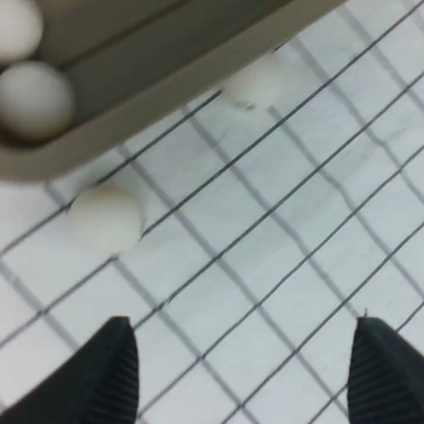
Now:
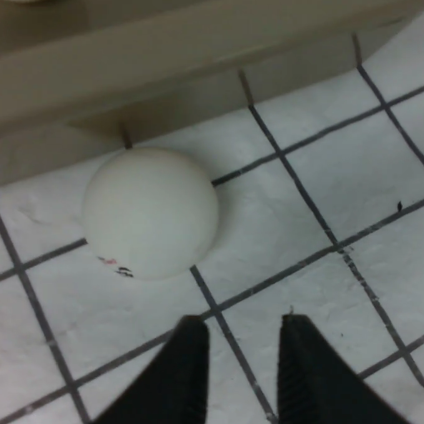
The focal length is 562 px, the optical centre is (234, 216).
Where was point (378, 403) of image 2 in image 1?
on the gripper
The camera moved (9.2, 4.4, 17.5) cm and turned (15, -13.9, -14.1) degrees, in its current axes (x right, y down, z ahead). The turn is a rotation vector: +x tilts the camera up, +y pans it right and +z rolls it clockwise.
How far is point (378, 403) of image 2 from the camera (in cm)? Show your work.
In image 1: it moves with the camera, so can't triangulate
Estimated depth ≈ 8.3 cm
